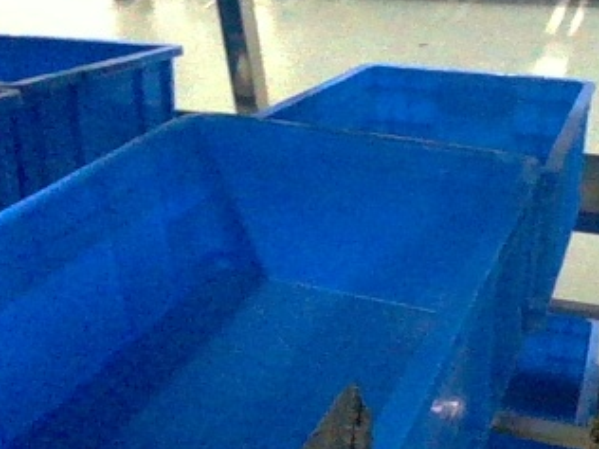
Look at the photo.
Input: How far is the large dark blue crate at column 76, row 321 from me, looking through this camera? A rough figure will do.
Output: ~59 cm
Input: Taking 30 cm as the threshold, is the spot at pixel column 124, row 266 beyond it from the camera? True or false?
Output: True
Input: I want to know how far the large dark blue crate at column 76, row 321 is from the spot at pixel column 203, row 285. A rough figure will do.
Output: ~16 cm
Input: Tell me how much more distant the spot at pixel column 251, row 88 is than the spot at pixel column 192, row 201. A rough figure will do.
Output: ~44 cm
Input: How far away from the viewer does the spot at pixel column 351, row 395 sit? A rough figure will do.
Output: ~10 cm
